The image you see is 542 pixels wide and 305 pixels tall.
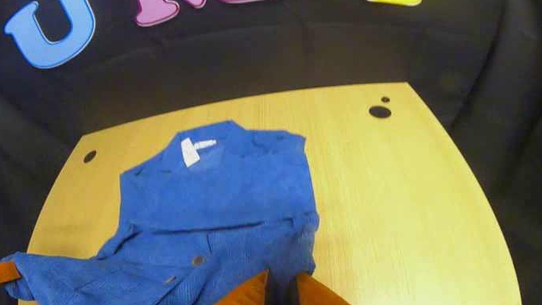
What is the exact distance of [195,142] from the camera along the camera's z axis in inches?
23.54

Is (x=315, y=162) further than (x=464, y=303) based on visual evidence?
Yes

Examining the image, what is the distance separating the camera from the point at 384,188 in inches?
16.25

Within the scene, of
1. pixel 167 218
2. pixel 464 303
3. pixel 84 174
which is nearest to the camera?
pixel 464 303

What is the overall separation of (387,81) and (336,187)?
1.438 feet

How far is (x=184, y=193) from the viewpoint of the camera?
19.25 inches

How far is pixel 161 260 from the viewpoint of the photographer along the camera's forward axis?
362 mm

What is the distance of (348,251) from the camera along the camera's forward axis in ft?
1.114

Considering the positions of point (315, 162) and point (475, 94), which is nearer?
point (315, 162)

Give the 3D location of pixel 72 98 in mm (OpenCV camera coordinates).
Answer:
(-645, -223, 631)

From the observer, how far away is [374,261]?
1.040 ft

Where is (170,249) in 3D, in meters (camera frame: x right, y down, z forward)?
(-0.173, 0.183, 0.379)

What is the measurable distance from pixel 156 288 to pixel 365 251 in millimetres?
317

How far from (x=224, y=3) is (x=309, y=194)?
1.608 feet

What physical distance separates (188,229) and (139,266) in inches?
4.60

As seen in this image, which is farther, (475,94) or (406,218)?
(475,94)

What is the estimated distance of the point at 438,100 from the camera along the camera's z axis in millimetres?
706

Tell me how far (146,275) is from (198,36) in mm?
574

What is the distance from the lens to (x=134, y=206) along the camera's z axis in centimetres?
48.9

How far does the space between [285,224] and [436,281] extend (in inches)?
10.23

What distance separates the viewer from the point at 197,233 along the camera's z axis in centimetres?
39.8

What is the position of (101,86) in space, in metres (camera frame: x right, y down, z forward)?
(-0.505, -0.242, 0.619)

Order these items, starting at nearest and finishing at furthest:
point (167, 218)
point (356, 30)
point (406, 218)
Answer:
point (406, 218)
point (167, 218)
point (356, 30)
